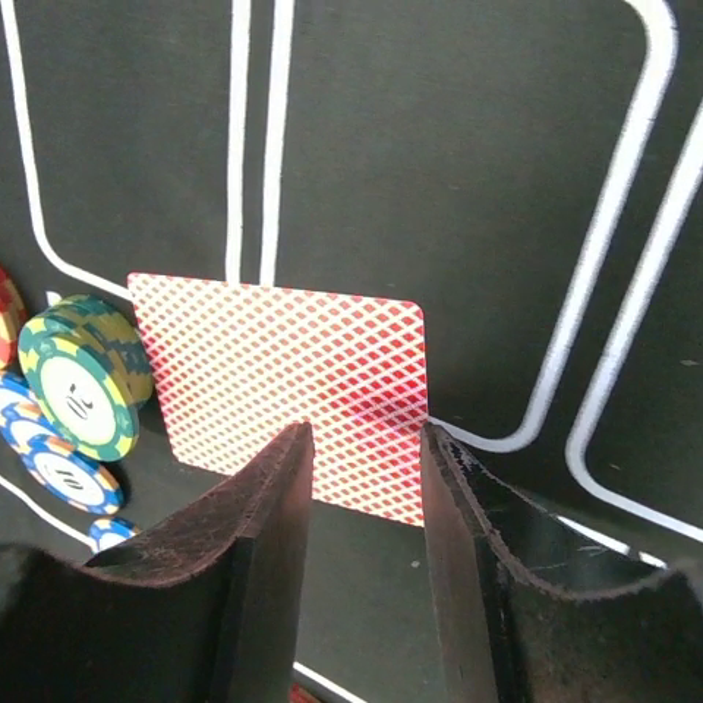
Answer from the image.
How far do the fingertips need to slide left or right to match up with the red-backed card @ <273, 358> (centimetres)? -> 2.2cm left
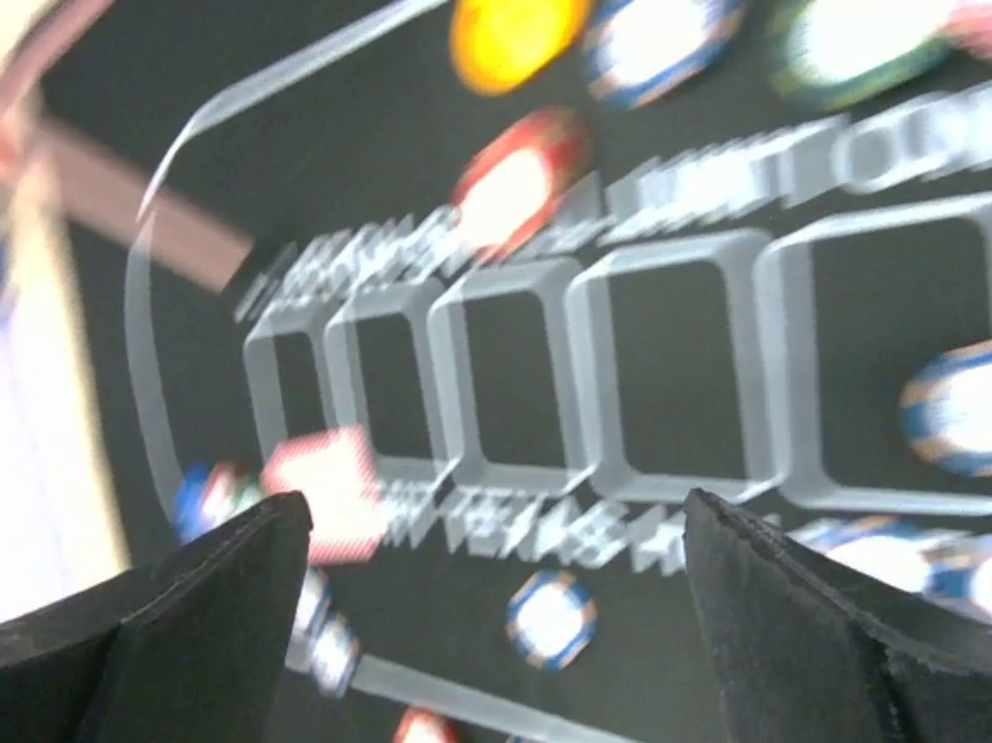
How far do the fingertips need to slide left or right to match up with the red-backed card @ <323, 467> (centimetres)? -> 9.9cm left
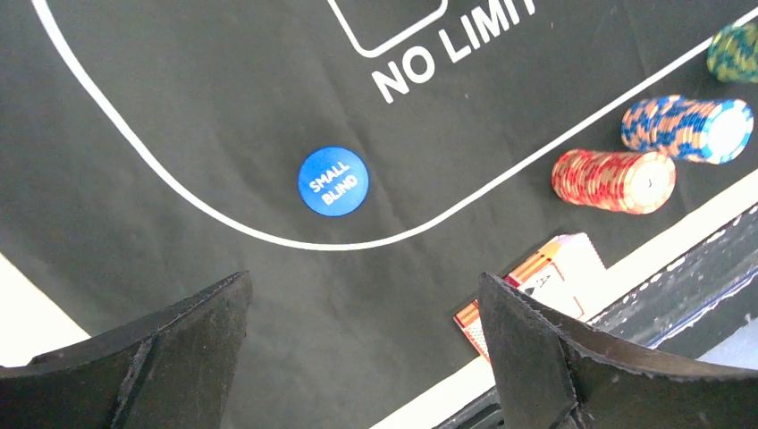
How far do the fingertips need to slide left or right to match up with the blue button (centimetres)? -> 2.8cm left
